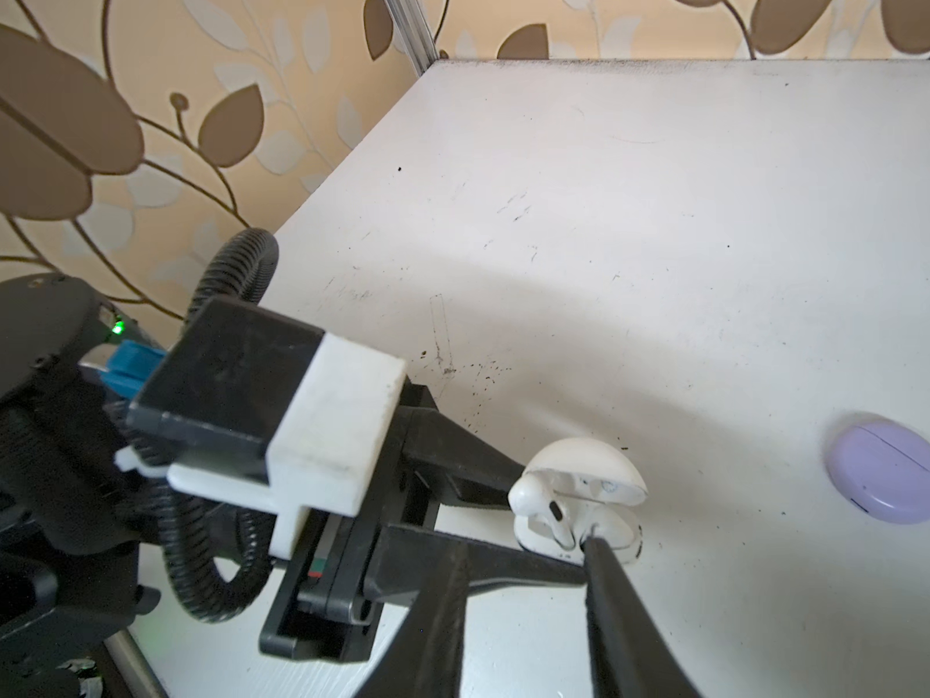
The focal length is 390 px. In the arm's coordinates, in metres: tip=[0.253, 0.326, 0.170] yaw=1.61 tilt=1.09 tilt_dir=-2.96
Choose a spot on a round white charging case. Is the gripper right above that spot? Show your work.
Round white charging case: at (611, 468)
Spot straight below the gripper: (563, 586)
Gap right in the picture ≈ 0.022 m
Gap up in the picture ≈ 0.034 m
Picture right, in the arm's axes = (cos(yaw), sin(yaw)) = (cos(1.61), sin(1.61)) = (-0.039, 0.999)
Picture up, in the arm's axes = (-sin(yaw), cos(yaw)) = (-0.999, -0.039)
Move = gap right × picture right + gap up × picture up = 0.022 × (-0.039, 0.999) + 0.034 × (-0.999, -0.039) = (-0.035, 0.021) m
New position = tip + move = (0.253, 0.326) + (-0.035, 0.021) = (0.218, 0.347) m
Distance to move = √((-0.035)² + 0.021²) = 0.041 m
Lined up (within 0.02 m)? 0.041 ≥ 0.02, so no
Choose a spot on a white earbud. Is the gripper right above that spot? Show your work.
White earbud: at (542, 504)
Spot straight below the gripper: (563, 586)
Gap right in the picture ≈ -0.003 m
Gap up in the picture ≈ 0.023 m
Picture right, in the arm's axes = (cos(yaw), sin(yaw)) = (cos(1.61), sin(1.61)) = (-0.039, 0.999)
Picture up, in the arm's axes = (-sin(yaw), cos(yaw)) = (-0.999, -0.039)
Move = gap right × picture right + gap up × picture up = -0.003 × (-0.039, 0.999) + 0.023 × (-0.999, -0.039) = (-0.023, -0.004) m
New position = tip + move = (0.253, 0.326) + (-0.023, -0.004) = (0.230, 0.322) m
Distance to move = √((-0.023)² + (-0.004)²) = 0.023 m
Lined up (within 0.02 m)? 0.023 ≥ 0.02, so no
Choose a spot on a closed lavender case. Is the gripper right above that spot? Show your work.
Closed lavender case: at (885, 477)
Spot straight below the gripper: (563, 586)
Gap right in the picture ≈ 0.157 m
Gap up in the picture ≈ 0.051 m
Picture right, in the arm's axes = (cos(yaw), sin(yaw)) = (cos(1.61), sin(1.61)) = (-0.039, 0.999)
Picture up, in the arm's axes = (-sin(yaw), cos(yaw)) = (-0.999, -0.039)
Move = gap right × picture right + gap up × picture up = 0.157 × (-0.039, 0.999) + 0.051 × (-0.999, -0.039) = (-0.057, 0.155) m
New position = tip + move = (0.253, 0.326) + (-0.057, 0.155) = (0.196, 0.481) m
Distance to move = √((-0.057)² + 0.155²) = 0.165 m
Lined up (within 0.02 m)? 0.165 ≥ 0.02, so no
